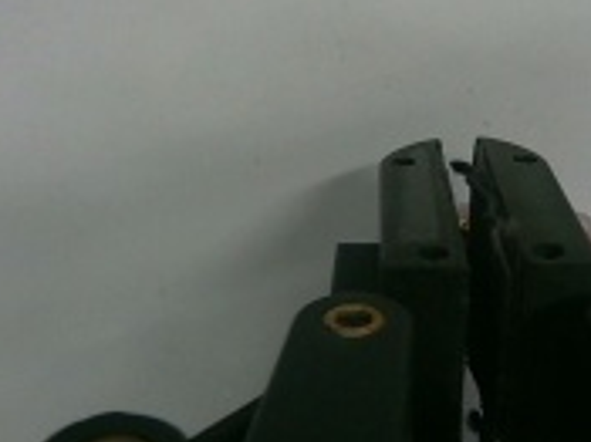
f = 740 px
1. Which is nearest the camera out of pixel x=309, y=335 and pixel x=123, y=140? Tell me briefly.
Of pixel x=309, y=335 and pixel x=123, y=140, the shallower in depth is pixel x=309, y=335.
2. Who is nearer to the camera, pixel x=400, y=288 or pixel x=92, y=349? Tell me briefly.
Measured from the camera, the closer of pixel x=400, y=288 and pixel x=92, y=349 is pixel x=400, y=288.
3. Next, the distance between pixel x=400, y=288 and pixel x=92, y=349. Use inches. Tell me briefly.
The distance from pixel x=400, y=288 to pixel x=92, y=349 is 2.2 in.
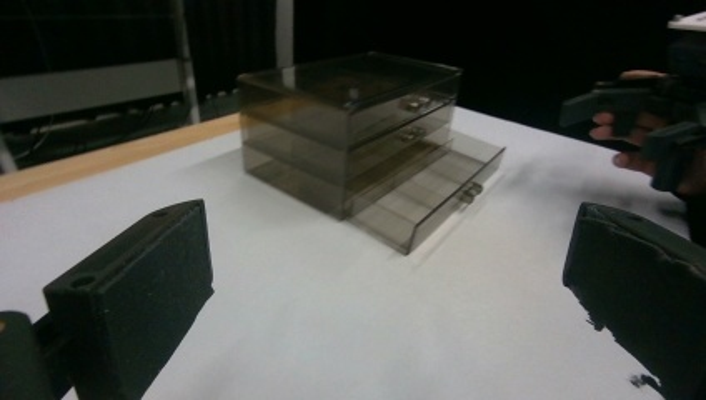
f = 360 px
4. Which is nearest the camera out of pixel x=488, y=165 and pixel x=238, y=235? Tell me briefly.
Of pixel x=488, y=165 and pixel x=238, y=235, the shallower in depth is pixel x=238, y=235.
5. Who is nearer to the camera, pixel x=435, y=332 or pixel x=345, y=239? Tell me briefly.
Measured from the camera, the closer of pixel x=435, y=332 and pixel x=345, y=239 is pixel x=435, y=332.
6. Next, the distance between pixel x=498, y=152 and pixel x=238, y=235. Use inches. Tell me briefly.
The distance from pixel x=498, y=152 to pixel x=238, y=235 is 11.9 in.
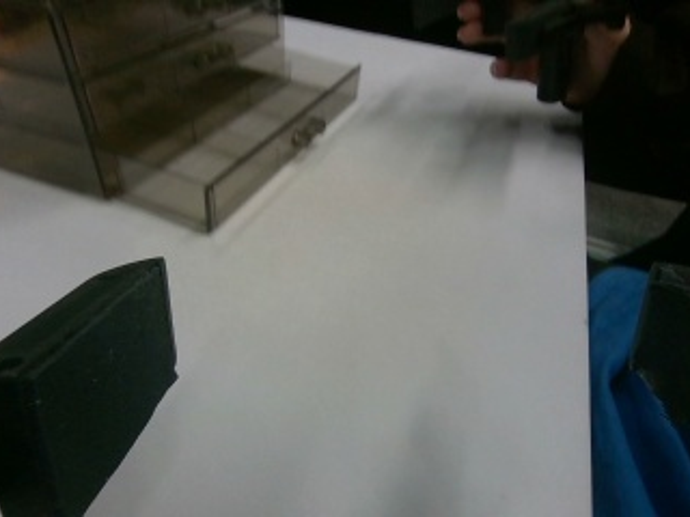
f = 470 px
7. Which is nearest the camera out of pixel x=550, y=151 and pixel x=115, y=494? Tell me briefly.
Of pixel x=550, y=151 and pixel x=115, y=494, the shallower in depth is pixel x=115, y=494.
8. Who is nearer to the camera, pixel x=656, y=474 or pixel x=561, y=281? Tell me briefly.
Measured from the camera, the closer of pixel x=656, y=474 and pixel x=561, y=281 is pixel x=656, y=474.
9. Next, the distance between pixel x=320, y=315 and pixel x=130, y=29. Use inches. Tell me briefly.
The distance from pixel x=320, y=315 to pixel x=130, y=29 is 7.4 in.
